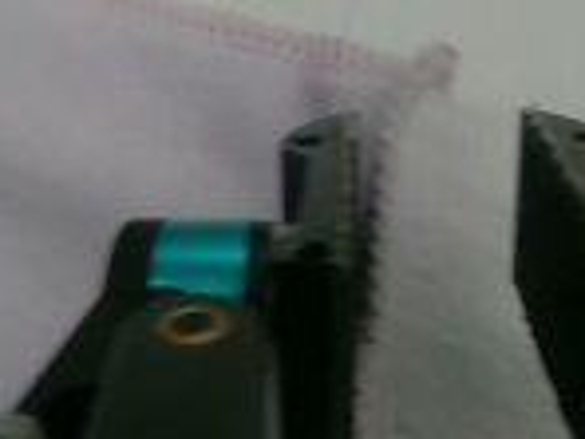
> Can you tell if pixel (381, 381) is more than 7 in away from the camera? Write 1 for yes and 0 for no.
0
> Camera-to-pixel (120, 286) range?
Around 3.2 in
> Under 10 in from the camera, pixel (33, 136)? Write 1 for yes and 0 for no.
1
